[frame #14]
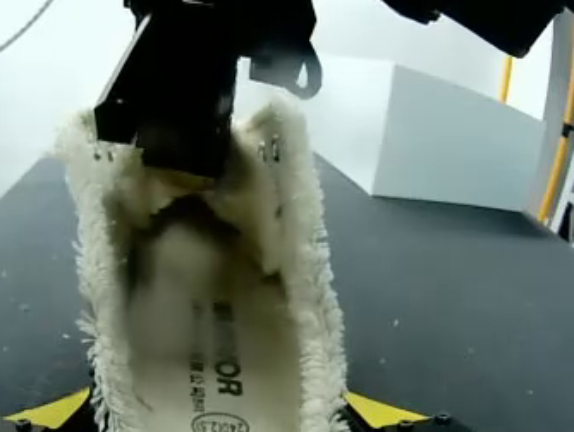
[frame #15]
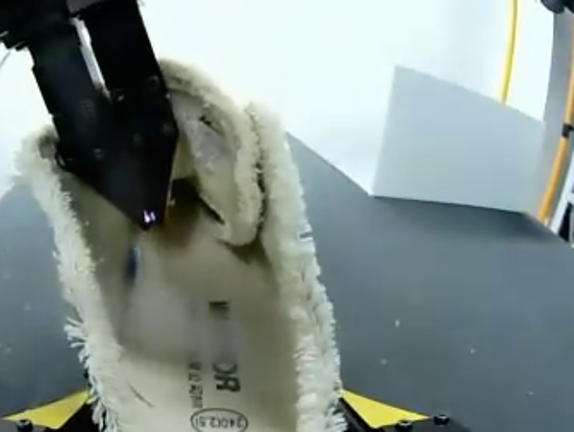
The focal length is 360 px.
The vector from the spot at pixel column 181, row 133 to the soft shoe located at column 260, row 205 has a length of 0.041 m.
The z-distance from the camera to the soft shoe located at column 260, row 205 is 0.118 m.
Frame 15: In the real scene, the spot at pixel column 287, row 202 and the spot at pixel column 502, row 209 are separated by 0.462 m, point to point.
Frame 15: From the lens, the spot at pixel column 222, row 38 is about 1.356 m away.
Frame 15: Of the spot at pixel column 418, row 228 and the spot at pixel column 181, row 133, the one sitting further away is the spot at pixel column 418, row 228.
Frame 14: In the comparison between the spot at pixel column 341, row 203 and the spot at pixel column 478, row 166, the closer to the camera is the spot at pixel column 341, row 203.
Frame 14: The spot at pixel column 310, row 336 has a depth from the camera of 0.101 m.
